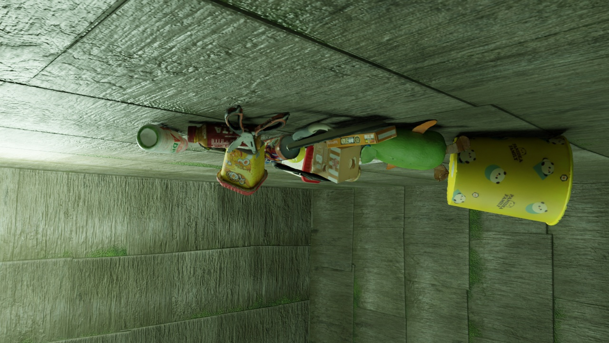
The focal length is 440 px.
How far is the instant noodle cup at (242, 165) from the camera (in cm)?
114.0
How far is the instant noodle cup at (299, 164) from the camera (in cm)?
140.5
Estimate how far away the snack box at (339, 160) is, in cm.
110.8
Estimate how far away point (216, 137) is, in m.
1.030
